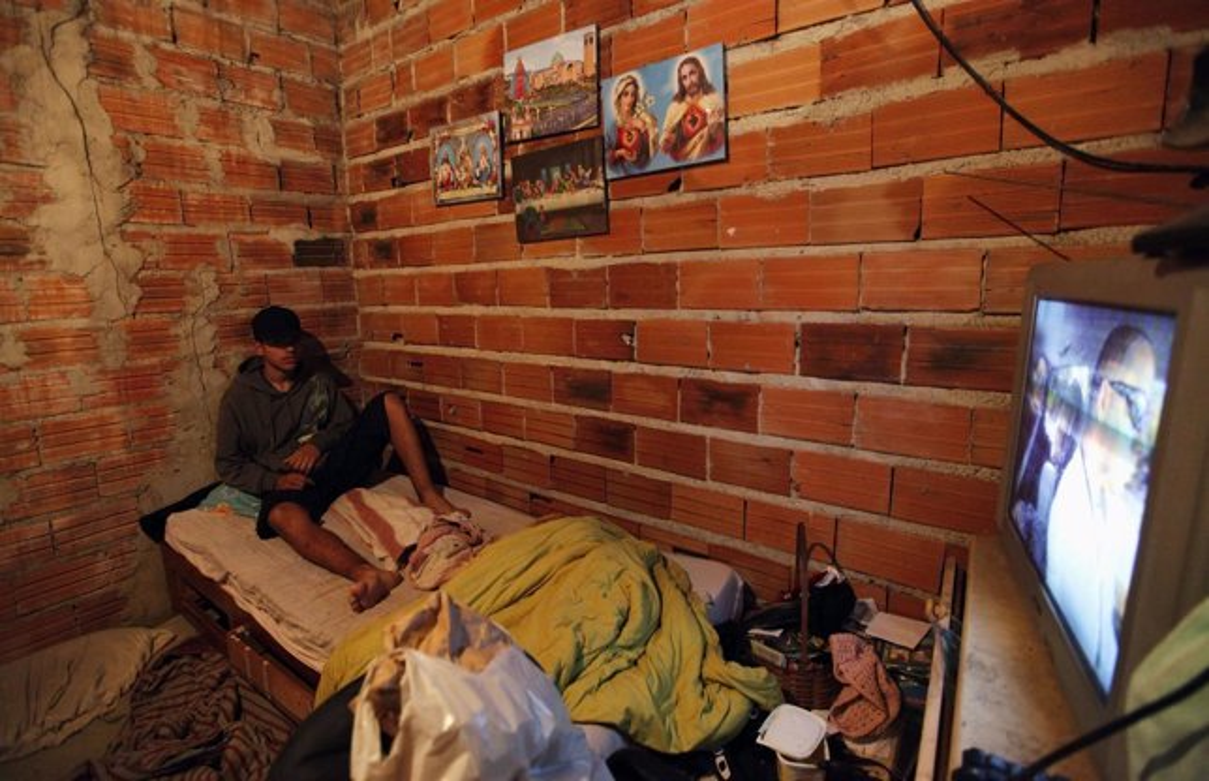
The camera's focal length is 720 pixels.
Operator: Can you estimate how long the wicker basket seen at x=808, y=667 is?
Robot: 36 centimetres
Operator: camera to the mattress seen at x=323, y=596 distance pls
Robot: 174 centimetres
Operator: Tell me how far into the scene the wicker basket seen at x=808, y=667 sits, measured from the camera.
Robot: 140 centimetres
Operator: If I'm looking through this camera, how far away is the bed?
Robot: 154 centimetres
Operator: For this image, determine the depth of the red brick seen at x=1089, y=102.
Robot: 123 centimetres
